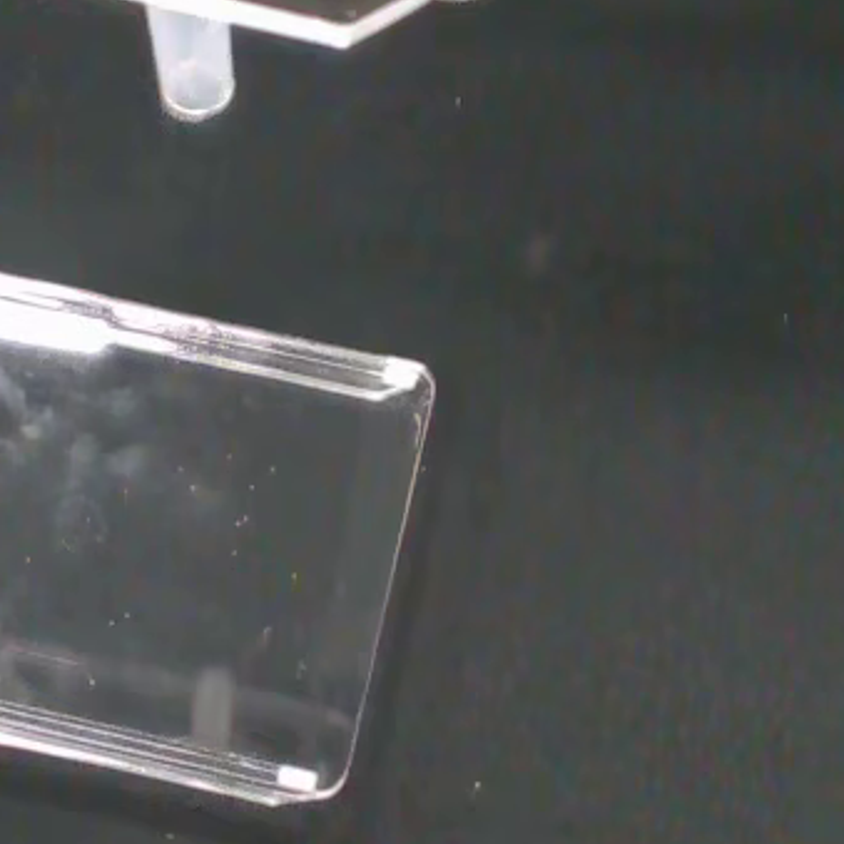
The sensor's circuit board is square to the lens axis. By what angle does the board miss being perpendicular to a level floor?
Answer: 56°
